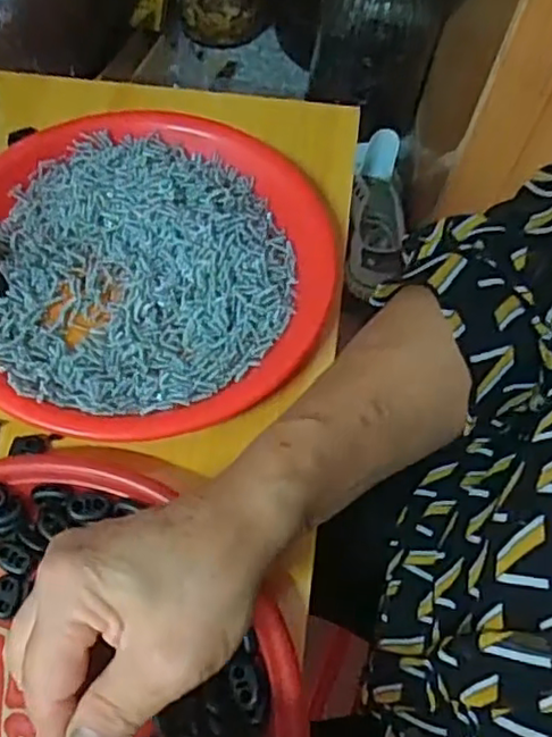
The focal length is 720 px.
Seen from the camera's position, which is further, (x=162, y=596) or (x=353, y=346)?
(x=353, y=346)

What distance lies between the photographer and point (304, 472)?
26.5cm

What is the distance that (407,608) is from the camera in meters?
0.381

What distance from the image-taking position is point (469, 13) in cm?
99.5

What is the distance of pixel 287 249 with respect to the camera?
1.449 feet

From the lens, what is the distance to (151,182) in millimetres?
434

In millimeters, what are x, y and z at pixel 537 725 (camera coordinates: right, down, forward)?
(80, 113, 235)

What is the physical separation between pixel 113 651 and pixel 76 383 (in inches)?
7.02

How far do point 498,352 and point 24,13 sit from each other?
2.941 feet

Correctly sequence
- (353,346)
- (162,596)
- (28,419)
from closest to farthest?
(162,596) < (353,346) < (28,419)

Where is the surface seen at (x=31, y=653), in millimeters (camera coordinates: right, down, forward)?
(-82, 95, 223)

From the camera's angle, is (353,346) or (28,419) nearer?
(353,346)

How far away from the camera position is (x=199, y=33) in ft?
4.130

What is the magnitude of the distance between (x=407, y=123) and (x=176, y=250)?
902mm

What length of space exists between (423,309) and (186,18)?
108.5 cm

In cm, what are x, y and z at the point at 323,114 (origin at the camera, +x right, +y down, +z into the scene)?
(2.8, -18.0, 54.6)

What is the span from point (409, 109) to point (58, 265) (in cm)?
90.8

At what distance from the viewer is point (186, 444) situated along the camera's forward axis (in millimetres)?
377

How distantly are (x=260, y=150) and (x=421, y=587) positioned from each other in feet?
0.930

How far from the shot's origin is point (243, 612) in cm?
23.2

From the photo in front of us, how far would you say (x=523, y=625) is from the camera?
0.810 ft

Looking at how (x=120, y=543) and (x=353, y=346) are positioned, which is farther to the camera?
(x=353, y=346)

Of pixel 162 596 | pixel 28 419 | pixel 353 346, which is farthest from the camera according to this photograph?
pixel 28 419
